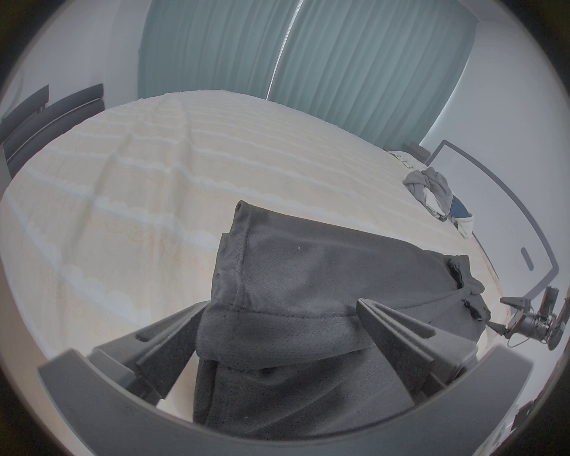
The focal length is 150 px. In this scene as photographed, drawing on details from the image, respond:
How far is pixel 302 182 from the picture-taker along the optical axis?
8.98 inches

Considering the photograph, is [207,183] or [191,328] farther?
[207,183]

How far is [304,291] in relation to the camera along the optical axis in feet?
0.335

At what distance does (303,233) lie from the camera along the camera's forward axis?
0.142 metres

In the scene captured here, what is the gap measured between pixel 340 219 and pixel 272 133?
0.291 meters

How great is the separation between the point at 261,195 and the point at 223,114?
37.0 cm

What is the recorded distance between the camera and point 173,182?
14.2cm

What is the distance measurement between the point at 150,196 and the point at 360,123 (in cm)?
176.1

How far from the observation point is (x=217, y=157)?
0.202 metres

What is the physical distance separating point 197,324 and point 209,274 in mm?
41

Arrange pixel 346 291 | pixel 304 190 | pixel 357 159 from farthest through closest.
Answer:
pixel 357 159
pixel 304 190
pixel 346 291

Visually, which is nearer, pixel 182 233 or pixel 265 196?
pixel 182 233

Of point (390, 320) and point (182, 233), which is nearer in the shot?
point (390, 320)

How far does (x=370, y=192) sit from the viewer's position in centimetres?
29.9

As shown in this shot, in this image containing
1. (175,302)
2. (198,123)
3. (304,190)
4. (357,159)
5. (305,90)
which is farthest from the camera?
(305,90)

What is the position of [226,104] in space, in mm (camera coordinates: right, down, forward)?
(-226, -496, 490)

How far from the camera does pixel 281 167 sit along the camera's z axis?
238mm

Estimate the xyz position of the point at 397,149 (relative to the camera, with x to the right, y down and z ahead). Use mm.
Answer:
(1326, -919, 1417)

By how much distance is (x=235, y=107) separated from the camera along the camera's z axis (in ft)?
1.552

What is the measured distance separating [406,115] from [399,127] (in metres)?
0.160

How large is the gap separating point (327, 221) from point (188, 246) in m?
0.150

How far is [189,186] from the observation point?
0.150 metres

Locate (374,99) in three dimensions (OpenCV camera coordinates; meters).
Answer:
(0.854, -1.215, 1.048)
